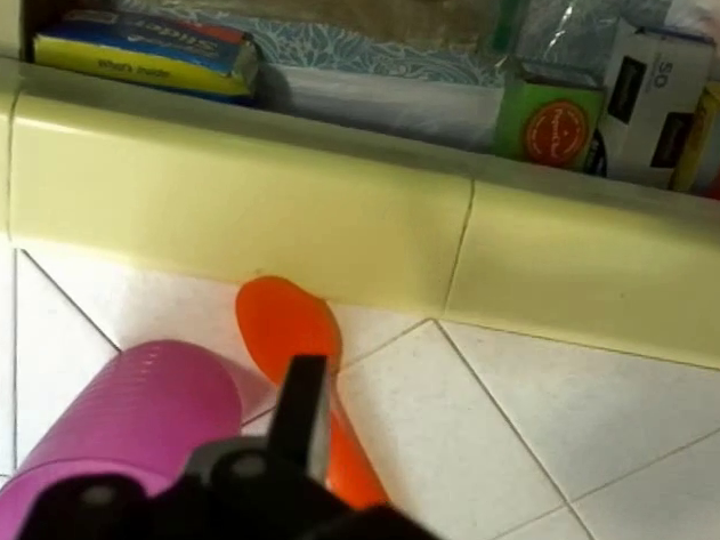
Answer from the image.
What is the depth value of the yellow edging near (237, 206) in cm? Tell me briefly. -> Somewhere near 29.0 centimetres.
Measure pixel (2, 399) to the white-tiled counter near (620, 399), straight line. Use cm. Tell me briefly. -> Straight line: 24.3 centimetres.
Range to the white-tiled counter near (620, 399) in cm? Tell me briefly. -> The camera is 32.7 centimetres from the white-tiled counter near (620, 399).
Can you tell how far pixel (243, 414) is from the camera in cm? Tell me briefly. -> Looks like 33.6 centimetres.
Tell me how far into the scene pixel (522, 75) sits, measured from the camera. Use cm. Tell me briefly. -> About 43.0 centimetres from the camera.
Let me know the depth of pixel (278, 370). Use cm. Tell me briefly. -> About 30.9 centimetres.
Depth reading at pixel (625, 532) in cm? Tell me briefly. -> Roughly 35.7 centimetres.
